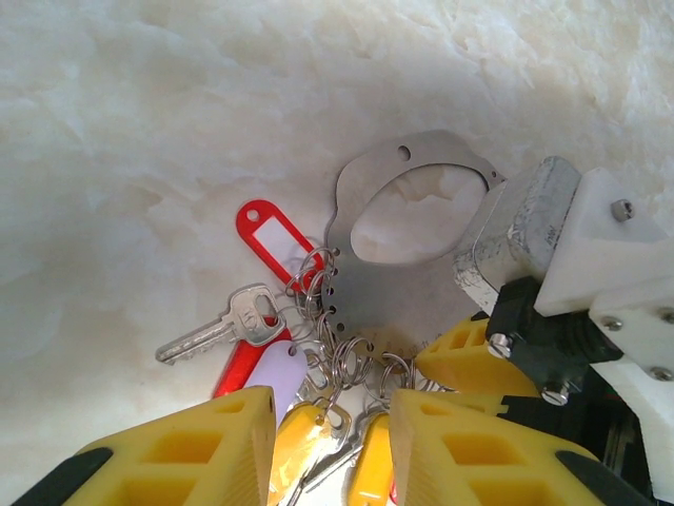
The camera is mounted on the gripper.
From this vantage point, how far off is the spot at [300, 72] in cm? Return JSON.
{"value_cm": 21.1}
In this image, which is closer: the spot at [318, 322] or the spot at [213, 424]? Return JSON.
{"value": "spot at [213, 424]"}
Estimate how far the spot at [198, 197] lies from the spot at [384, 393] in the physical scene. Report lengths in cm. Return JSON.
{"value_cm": 12.9}
